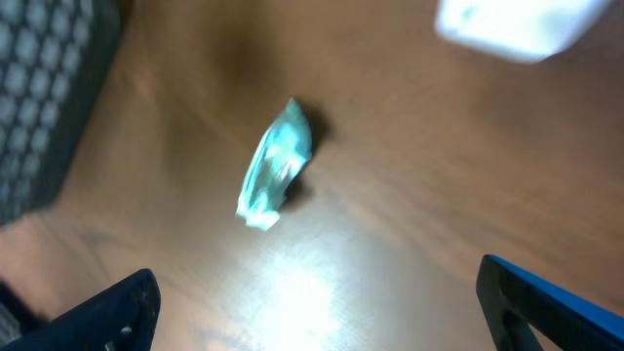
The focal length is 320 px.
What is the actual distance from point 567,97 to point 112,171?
48.8 cm

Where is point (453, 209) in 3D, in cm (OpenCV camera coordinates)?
(12.4, 3.0, 26.9)

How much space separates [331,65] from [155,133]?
0.751 feet

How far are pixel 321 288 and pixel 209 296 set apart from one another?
5.49 inches

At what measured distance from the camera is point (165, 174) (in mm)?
379

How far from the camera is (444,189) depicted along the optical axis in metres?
0.271

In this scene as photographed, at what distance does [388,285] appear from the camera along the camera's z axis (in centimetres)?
29.1

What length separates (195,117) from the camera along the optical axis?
36.1 centimetres

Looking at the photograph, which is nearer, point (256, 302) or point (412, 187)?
point (412, 187)

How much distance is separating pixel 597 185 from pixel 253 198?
0.888 feet

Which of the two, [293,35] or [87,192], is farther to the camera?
[87,192]

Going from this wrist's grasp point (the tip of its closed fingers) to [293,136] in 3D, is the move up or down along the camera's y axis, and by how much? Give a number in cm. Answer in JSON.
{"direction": "up", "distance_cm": 6.8}

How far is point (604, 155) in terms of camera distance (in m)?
0.232

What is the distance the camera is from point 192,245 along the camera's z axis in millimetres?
369

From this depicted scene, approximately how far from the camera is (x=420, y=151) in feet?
0.909

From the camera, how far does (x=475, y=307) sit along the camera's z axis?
266 mm

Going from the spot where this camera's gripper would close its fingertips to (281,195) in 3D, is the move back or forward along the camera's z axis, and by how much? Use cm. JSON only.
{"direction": "forward", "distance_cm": 19.8}

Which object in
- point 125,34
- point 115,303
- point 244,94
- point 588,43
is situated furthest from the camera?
point 125,34

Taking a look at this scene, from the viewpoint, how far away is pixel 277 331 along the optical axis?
334 millimetres

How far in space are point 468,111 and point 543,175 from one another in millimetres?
76

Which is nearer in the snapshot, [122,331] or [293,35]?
[122,331]

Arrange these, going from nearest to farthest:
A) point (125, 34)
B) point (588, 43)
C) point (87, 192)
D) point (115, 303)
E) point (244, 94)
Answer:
point (115, 303), point (588, 43), point (244, 94), point (125, 34), point (87, 192)

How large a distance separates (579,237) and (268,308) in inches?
11.20

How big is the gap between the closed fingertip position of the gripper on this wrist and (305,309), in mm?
249

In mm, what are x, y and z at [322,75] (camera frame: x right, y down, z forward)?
(13, -96, 306)

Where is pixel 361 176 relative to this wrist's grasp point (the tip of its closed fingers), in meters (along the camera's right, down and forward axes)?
(0.049, -0.032, 0.202)

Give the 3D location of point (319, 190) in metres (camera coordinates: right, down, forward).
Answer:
(0.010, 0.016, 0.312)
